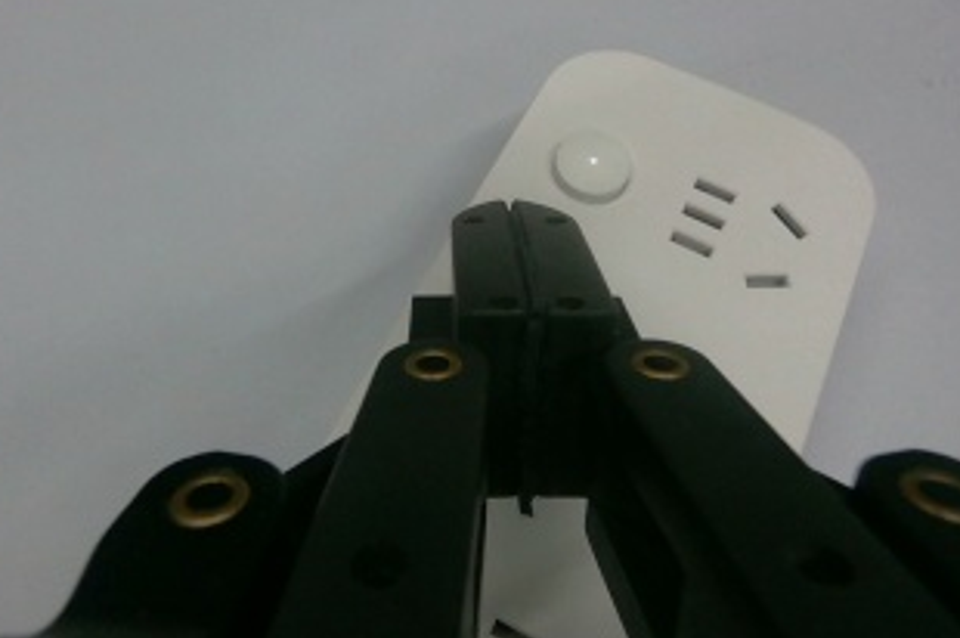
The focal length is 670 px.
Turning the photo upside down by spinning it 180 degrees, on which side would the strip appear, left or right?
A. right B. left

B.

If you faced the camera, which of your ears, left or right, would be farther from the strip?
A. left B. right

B.

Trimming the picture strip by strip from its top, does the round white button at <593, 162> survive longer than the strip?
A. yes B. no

B.

